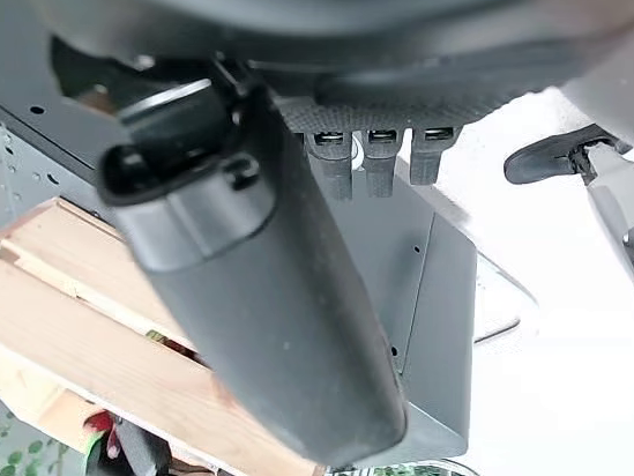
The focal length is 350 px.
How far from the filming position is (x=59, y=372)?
1.055 feet

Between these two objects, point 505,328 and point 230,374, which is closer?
point 230,374

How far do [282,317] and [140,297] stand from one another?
36.4 cm

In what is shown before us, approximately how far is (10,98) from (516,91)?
50.0cm

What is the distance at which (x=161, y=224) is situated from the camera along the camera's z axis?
5.4 centimetres

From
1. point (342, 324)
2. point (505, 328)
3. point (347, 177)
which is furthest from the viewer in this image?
point (505, 328)

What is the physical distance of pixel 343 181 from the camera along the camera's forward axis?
17.3 cm

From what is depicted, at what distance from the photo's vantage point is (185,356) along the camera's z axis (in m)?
0.36

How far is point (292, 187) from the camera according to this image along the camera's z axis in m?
0.06

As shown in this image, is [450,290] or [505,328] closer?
[450,290]

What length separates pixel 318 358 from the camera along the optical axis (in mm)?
74

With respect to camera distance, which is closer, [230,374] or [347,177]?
[230,374]

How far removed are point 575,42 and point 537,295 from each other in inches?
32.67

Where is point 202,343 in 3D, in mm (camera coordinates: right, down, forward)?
(-22, 20, 69)

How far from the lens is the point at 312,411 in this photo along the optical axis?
81 mm

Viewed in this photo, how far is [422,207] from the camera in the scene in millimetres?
674

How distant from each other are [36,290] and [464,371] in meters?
0.52

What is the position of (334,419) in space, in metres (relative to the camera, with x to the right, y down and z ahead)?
(0.004, 0.044, 0.085)

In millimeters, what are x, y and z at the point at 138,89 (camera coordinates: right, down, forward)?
(-26, -22, 53)

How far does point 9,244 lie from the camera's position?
1.177ft

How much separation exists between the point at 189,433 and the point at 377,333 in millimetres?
314

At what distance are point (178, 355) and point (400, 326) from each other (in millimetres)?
276

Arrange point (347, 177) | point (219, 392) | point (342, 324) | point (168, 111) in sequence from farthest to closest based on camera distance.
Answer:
1. point (219, 392)
2. point (347, 177)
3. point (342, 324)
4. point (168, 111)
